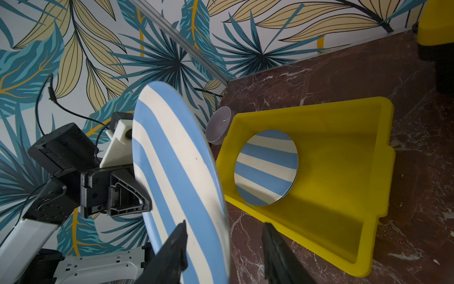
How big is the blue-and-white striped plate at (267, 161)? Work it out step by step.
Actual size ≈ 19.8 cm
Edges: (259, 205), (273, 129)
Apparent size = √((273 − 259)² + (205 − 129)²) = 77 px
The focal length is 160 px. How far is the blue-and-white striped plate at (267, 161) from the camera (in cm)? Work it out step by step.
Distance = focal length × actual size ÷ apparent size = 160 × 19.8 ÷ 77 = 41.1 cm
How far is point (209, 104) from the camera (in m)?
0.91
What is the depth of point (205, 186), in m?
0.11
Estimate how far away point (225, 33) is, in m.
0.63
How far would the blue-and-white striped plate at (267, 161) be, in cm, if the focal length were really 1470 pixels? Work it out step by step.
Distance = focal length × actual size ÷ apparent size = 1470 × 19.8 ÷ 77 = 378.0 cm
